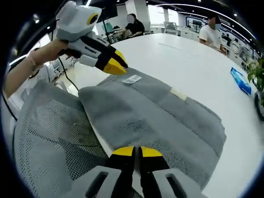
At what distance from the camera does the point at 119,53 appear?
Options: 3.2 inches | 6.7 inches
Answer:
6.7 inches
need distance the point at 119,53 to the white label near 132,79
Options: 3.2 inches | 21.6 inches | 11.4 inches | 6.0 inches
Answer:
3.2 inches
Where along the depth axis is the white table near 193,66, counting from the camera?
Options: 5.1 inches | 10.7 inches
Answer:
10.7 inches
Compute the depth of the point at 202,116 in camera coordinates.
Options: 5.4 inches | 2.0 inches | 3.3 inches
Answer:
5.4 inches
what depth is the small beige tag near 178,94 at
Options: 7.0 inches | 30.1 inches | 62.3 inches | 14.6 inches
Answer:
7.0 inches
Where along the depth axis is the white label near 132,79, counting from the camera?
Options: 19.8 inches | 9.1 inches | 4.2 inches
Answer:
9.1 inches
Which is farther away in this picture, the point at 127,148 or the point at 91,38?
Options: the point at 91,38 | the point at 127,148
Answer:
the point at 91,38
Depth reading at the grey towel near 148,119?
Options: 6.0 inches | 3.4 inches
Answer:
6.0 inches
